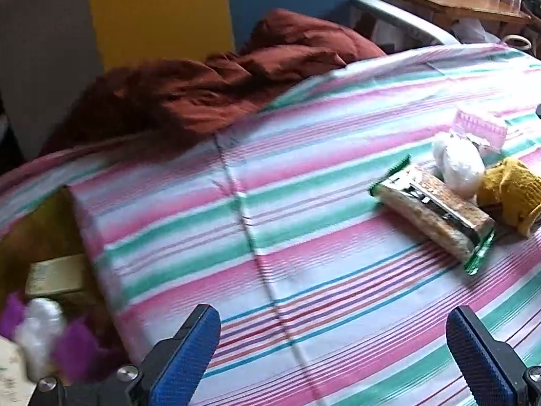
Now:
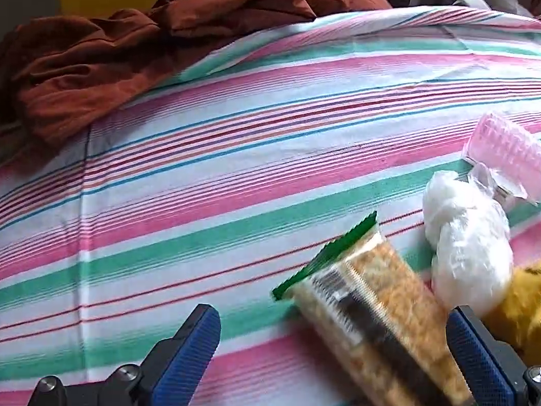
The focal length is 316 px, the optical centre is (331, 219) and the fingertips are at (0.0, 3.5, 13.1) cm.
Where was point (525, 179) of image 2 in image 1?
[488, 136]
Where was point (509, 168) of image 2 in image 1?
[477, 132]
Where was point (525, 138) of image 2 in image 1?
[483, 116]
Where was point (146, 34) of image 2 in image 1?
[245, 77]
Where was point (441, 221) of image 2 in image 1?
[442, 154]
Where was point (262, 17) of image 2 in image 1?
[316, 66]
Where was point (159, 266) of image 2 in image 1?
[297, 192]
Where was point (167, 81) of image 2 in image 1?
[266, 106]
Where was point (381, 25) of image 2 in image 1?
[388, 68]
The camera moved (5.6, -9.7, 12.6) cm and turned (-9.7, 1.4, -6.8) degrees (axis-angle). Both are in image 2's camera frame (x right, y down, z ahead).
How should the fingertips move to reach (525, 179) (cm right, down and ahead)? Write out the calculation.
Same point in image 1: (488, 136)
Lens distortion: too large to triangulate
Estimated depth ≈ 17.3 cm
Right of the camera ≈ 12.4 cm
Down from the camera ≈ -2.6 cm
From the fingertips = (right, down, depth) - fingertips = (12.4, -2.6, 17.3) - (0.0, 3.5, 13.1) = (12.4, -6.1, 4.2) cm
Would closing now pinch that exact spot? no
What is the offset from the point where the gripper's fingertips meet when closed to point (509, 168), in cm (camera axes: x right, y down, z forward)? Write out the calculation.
Same point in image 1: (477, 132)
Lens distortion: too large to triangulate
Estimated depth ≈ 17.4 cm
Right of the camera ≈ 11.2 cm
Down from the camera ≈ -3.2 cm
From the fingertips = (right, down, depth) - fingertips = (11.2, -3.2, 17.4) - (0.0, 3.5, 13.1) = (11.2, -6.7, 4.3) cm
Would closing now pinch that exact spot? no
